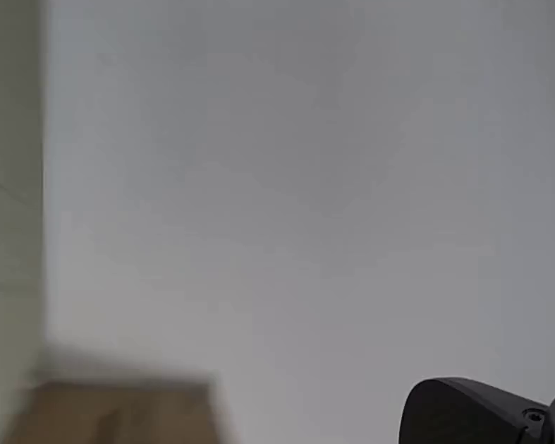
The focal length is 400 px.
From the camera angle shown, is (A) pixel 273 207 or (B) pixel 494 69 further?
(B) pixel 494 69

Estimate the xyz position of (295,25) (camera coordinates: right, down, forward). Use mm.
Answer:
(80, -638, 1218)

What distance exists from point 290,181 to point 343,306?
17.69 inches

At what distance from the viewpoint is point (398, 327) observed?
4.637 ft

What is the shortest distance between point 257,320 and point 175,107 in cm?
68.3

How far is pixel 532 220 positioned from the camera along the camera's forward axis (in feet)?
5.580

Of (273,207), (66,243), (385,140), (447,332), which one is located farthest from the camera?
(447,332)

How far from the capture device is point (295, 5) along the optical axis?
1217mm

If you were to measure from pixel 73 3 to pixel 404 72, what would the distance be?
1.155 meters

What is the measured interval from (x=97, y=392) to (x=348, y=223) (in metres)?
0.925

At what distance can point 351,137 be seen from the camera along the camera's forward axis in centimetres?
130.5

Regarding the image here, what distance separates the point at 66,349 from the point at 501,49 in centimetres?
211.1

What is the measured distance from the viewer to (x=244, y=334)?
1199 mm

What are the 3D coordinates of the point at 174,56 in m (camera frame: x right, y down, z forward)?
(-0.290, -0.486, 1.082)

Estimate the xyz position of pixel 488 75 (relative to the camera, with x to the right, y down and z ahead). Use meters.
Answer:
(0.956, -0.601, 1.562)

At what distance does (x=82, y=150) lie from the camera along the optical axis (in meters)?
1.000

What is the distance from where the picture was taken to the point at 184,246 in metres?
1.121

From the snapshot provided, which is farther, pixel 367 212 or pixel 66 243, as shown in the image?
pixel 367 212

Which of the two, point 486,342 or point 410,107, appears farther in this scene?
point 486,342

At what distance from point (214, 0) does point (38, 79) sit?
23.47 inches

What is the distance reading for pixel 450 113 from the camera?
1.473 meters

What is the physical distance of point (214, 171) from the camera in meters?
1.144

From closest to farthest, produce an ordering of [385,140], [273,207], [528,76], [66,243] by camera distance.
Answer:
[66,243], [273,207], [385,140], [528,76]
